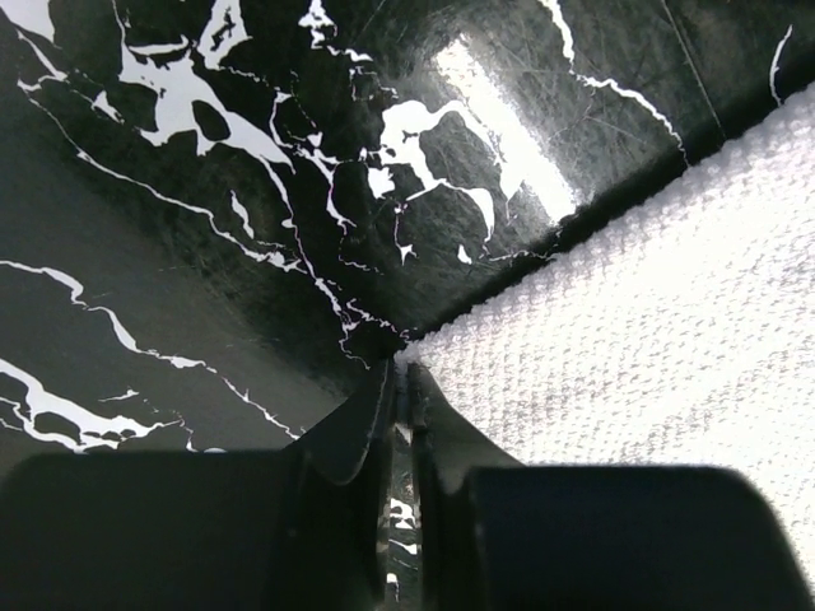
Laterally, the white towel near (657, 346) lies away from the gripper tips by 0.080 metres to the right.
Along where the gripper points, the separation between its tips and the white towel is 0.010 metres.
